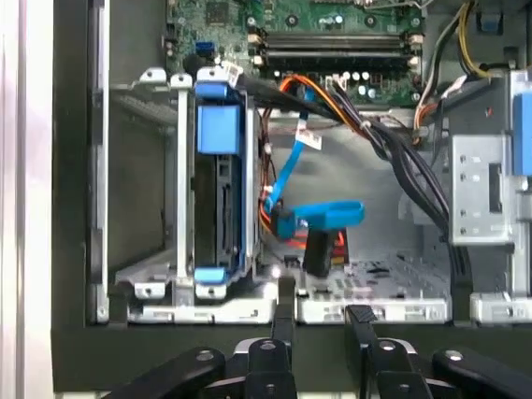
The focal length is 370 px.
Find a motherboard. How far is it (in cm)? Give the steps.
Position in the image: (277, 13)
Edges: (167, 28), (421, 28)
Size in the image = 421 - 167 = 254 px
Physical size: about 24.2 cm
Depth = focal length * physical size / size in the image = 370 * 24.2 / 254 = 35.3 cm
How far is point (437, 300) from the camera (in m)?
0.20
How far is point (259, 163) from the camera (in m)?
0.26
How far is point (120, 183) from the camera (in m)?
0.26
